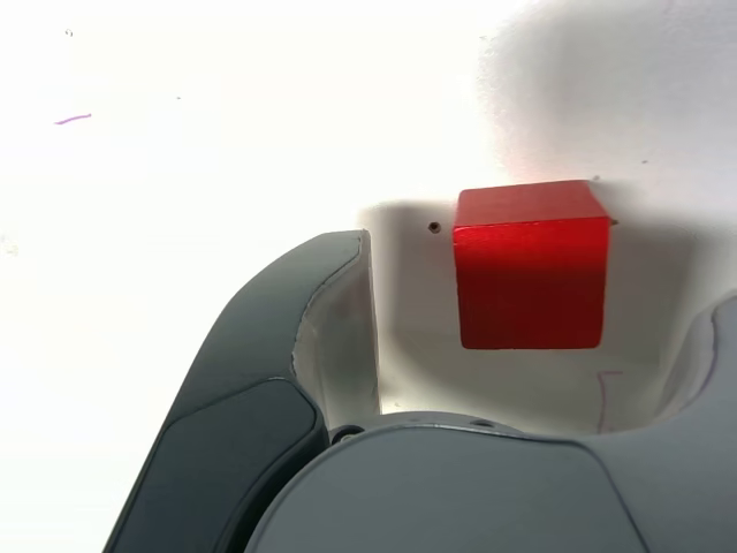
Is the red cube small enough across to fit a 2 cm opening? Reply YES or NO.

NO

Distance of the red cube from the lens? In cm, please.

12.6 cm

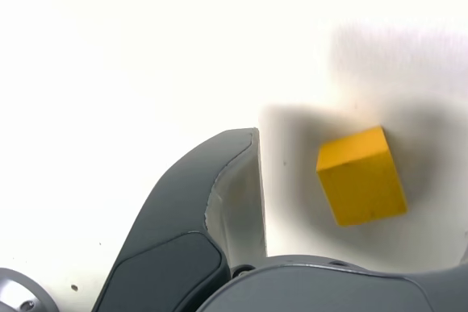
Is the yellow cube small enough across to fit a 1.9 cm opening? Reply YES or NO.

NO

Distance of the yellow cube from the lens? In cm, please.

17.9 cm

